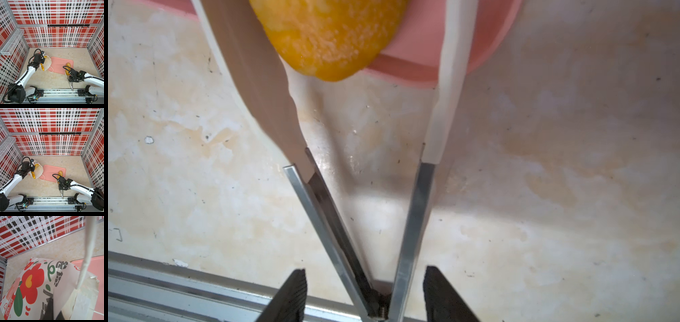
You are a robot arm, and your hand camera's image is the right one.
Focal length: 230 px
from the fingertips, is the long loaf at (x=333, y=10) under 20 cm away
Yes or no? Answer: yes
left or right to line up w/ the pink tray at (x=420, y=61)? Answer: The pink tray at (x=420, y=61)? right.
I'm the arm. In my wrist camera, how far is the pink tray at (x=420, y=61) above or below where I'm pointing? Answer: That's 7.6 cm up, gripper frame.
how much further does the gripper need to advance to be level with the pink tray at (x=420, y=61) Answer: I'd say 5.4 cm.
